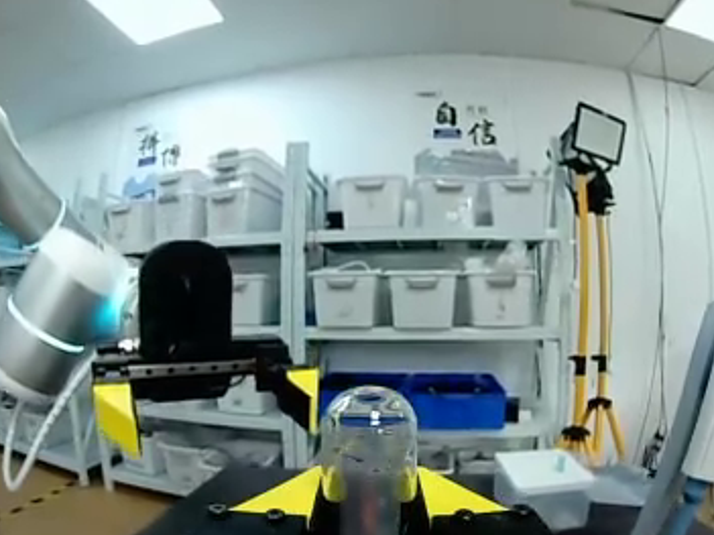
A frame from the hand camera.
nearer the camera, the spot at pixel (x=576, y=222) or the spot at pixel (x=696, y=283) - the spot at pixel (x=576, y=222)
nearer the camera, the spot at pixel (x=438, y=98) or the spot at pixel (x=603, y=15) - the spot at pixel (x=603, y=15)
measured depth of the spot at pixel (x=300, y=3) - 6.6 feet
